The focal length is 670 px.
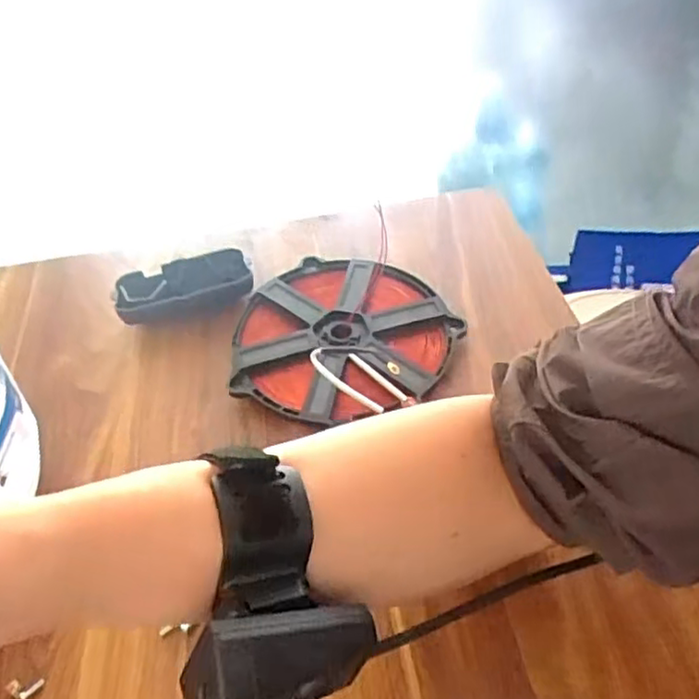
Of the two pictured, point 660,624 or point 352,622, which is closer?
point 352,622

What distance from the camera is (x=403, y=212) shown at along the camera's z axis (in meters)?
0.616

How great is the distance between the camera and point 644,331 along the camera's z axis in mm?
275

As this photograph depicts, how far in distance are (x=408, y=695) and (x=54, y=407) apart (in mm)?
339

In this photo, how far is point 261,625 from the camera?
240 millimetres

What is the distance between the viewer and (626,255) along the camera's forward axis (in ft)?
4.860

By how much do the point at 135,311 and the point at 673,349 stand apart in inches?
15.77

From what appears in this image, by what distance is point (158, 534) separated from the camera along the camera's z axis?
24.1 centimetres

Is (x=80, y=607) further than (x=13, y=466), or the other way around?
(x=13, y=466)

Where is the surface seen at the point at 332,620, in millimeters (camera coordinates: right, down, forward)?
(-6, 103, 256)

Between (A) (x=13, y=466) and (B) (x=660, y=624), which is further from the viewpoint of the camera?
(A) (x=13, y=466)

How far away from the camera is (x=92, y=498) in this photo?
23.0cm

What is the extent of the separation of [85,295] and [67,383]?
0.115m

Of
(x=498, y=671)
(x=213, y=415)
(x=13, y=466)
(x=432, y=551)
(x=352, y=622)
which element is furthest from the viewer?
(x=213, y=415)

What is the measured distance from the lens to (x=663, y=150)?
1.371 m

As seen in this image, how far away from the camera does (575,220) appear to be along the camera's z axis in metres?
1.510

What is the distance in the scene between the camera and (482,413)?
1.045 feet

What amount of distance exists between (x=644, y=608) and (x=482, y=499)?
113 millimetres

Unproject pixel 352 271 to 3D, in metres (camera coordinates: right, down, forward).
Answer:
(0.002, -0.064, 0.542)

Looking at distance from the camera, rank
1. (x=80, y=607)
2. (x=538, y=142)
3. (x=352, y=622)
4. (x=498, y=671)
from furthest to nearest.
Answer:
(x=538, y=142), (x=498, y=671), (x=352, y=622), (x=80, y=607)

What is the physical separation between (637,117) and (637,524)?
1221mm

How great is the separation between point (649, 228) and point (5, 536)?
1.536m

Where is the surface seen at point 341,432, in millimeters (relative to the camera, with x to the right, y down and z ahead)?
(-4, 37, 299)
